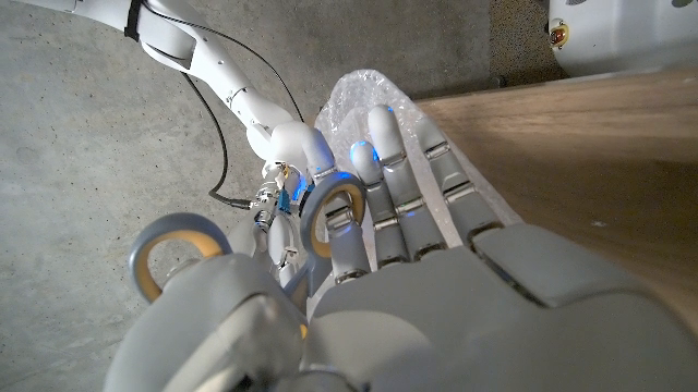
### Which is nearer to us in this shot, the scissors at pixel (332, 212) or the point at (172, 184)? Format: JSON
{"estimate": "scissors at pixel (332, 212)"}

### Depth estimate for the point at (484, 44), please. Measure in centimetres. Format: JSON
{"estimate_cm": 106.1}

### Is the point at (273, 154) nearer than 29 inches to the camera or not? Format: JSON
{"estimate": true}

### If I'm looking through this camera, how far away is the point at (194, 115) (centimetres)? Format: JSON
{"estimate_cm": 80.7}

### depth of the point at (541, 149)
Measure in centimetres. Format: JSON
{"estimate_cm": 14.1}

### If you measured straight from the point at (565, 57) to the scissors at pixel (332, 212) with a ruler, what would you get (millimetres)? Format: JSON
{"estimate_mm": 715}

